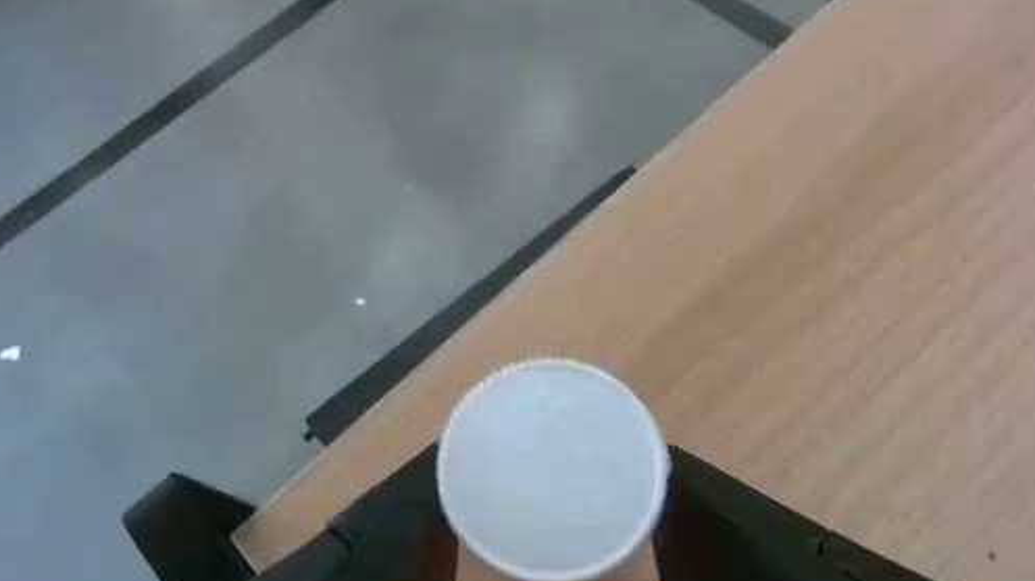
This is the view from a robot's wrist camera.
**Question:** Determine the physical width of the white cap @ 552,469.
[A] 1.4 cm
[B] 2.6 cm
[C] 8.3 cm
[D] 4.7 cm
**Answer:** [B]

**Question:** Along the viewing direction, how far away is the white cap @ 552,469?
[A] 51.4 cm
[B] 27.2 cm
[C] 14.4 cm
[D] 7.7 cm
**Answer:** [D]

